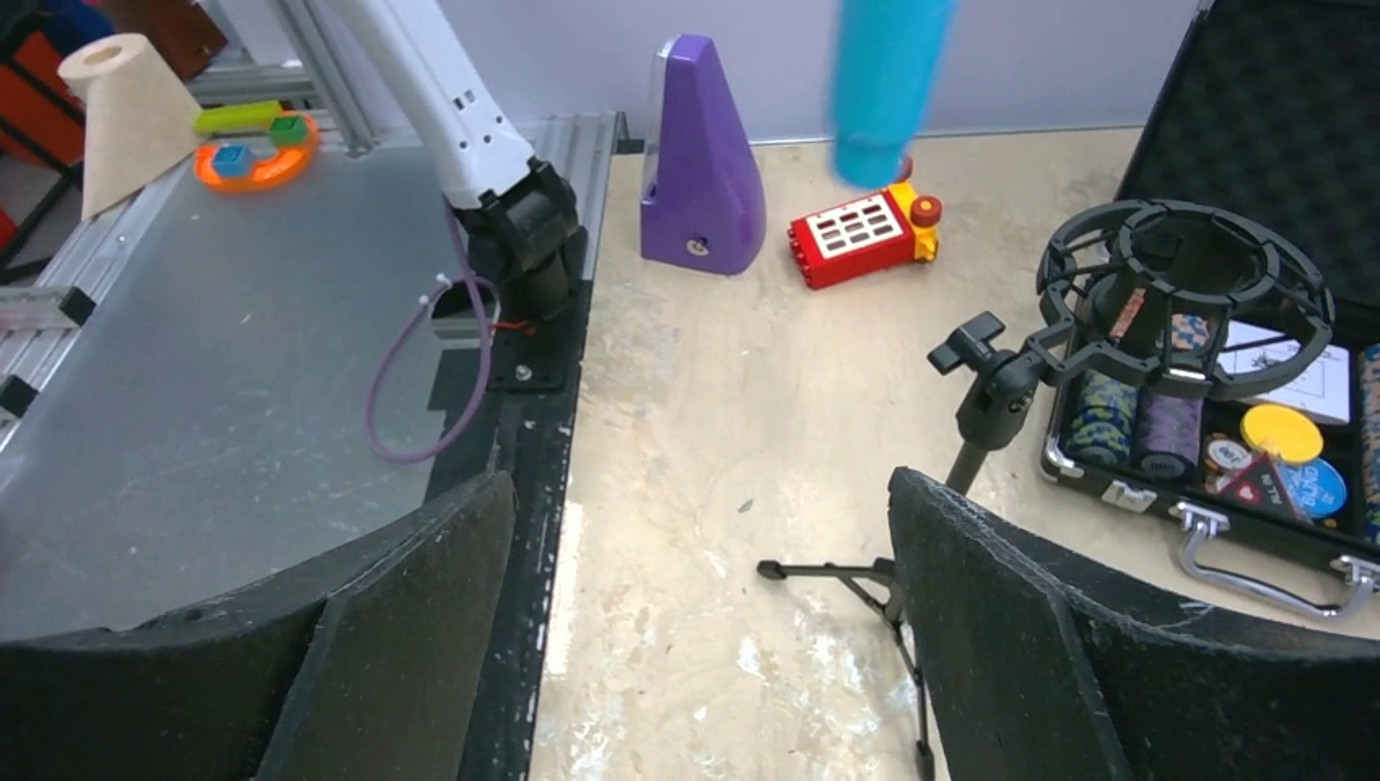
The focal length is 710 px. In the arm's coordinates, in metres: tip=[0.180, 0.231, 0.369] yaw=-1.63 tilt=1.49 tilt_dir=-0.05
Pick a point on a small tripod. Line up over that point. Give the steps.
Small tripod: at (993, 407)
Spot straight below the gripper: below the picture
Gap right in the picture ≈ 0.099 m
Gap up in the picture ≈ 0.078 m
Picture right, in the arm's axes = (cos(yaw), sin(yaw)) = (cos(-1.63), sin(-1.63)) = (-0.059, -0.998)
Picture up, in the arm's axes = (-sin(yaw), cos(yaw)) = (0.998, -0.059)
Move = gap right * picture right + gap up * picture up = 0.099 * (-0.059, -0.998) + 0.078 * (0.998, -0.059) = (0.072, -0.103) m
Target = tip + move = (0.180, 0.231) + (0.072, -0.103) = (0.252, 0.128) m
Length of the move = sqrt(0.072^2 + (-0.103)^2) = 0.126 m
Already lined up (within 0.02 m)? 0.126 >= 0.02, so no
